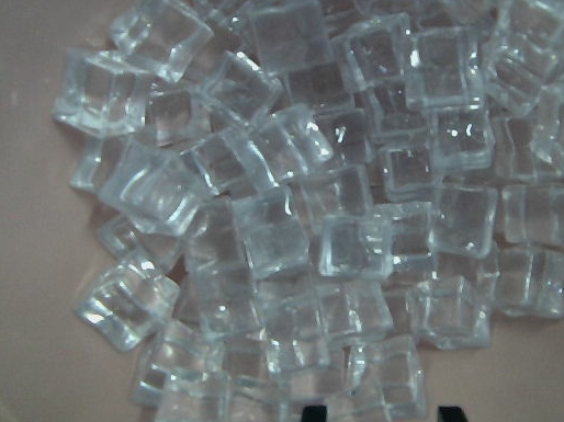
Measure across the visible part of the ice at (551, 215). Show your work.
Actual size: about 2.0 cm
Edges: (551, 184), (551, 244)
Apparent size = 244 - 184 = 60 px
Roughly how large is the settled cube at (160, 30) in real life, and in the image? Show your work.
Actual size: about 2.6 cm
Edges: (135, 65), (182, 1)
Apparent size = sqrt((182 - 135)^2 + (65 - 1)^2) = 79 px
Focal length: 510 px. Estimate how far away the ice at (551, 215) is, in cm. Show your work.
Distance from the camera = focal length * actual size / apparent size = 510 * 2.0 / 60 = 17.0 cm
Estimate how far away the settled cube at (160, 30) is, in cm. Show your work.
Distance from the camera = focal length * actual size / apparent size = 510 * 2.6 / 79 = 16.8 cm
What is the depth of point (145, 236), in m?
0.174
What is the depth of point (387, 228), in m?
0.173
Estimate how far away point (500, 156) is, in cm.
17.5
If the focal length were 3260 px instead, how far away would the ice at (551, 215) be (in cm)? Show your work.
Distance from the camera = focal length * actual size / apparent size = 3260 * 2.0 / 60 = 108.7 cm
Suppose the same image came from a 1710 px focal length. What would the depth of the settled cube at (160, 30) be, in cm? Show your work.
Distance from the camera = focal length * actual size / apparent size = 1710 * 2.6 / 79 = 56.3 cm
